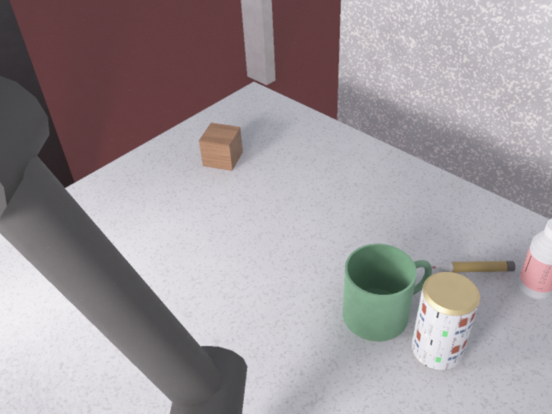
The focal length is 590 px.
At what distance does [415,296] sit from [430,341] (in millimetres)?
130

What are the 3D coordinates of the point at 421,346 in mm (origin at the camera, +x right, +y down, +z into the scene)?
(183, 175, 734)

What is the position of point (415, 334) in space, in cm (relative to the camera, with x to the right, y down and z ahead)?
(17.7, 16.3, 74.6)

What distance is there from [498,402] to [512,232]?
0.308 m

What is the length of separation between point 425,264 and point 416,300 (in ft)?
0.259

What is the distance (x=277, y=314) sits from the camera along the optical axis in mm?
826

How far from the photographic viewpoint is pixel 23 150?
341 millimetres

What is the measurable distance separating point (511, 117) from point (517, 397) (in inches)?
28.40

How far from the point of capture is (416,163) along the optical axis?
1061mm

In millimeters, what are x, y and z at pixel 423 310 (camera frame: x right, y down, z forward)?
(176, 124, 700)

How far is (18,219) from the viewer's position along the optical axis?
35.3cm

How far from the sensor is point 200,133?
116.1 centimetres

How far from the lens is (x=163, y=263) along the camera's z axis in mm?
907

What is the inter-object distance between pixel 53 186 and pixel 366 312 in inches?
19.04

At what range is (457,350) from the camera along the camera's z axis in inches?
28.32

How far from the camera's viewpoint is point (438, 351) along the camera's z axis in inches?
28.34

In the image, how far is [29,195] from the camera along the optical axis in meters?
0.351

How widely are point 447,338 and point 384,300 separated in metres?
0.086
